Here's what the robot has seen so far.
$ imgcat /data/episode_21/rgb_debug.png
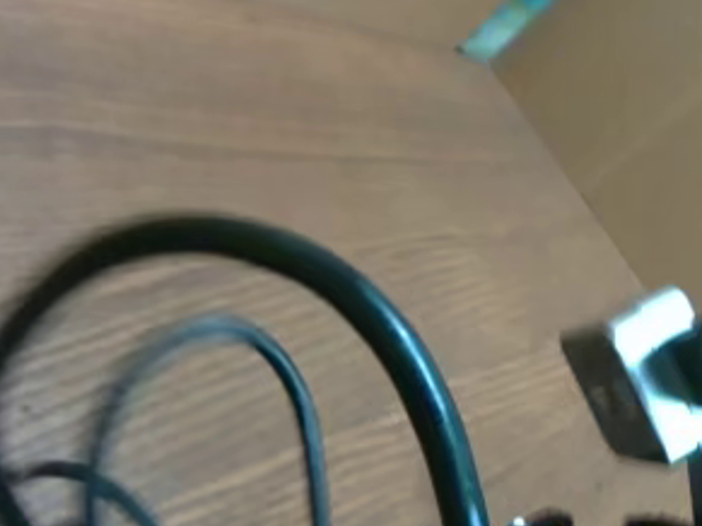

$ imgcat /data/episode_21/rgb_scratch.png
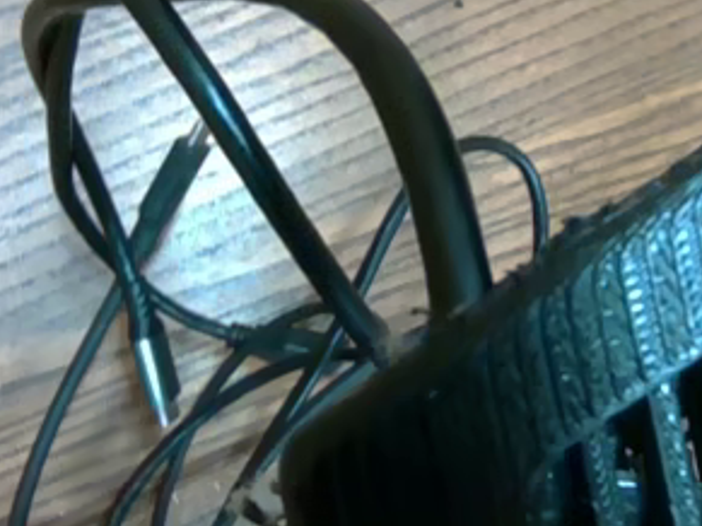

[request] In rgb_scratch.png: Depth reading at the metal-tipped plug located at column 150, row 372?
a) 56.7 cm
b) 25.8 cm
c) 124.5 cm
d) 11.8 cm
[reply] b
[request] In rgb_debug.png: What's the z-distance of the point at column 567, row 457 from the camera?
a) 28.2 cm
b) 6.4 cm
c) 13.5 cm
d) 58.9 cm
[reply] d
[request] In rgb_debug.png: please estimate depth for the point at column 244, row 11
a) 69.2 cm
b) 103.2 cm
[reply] a
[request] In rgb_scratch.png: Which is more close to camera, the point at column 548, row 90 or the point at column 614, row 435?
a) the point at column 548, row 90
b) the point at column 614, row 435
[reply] b
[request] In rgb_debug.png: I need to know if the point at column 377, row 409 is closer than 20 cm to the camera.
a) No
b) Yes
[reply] a
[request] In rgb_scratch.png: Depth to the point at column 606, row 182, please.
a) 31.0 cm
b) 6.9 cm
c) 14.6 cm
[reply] a
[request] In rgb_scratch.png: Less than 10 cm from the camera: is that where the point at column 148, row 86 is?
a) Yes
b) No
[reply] b
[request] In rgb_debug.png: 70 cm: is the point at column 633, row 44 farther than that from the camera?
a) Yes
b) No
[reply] a
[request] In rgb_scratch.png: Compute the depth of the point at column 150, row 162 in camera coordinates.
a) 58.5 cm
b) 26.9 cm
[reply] b
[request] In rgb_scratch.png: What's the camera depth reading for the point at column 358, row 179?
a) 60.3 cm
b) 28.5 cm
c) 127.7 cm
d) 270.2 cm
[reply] b
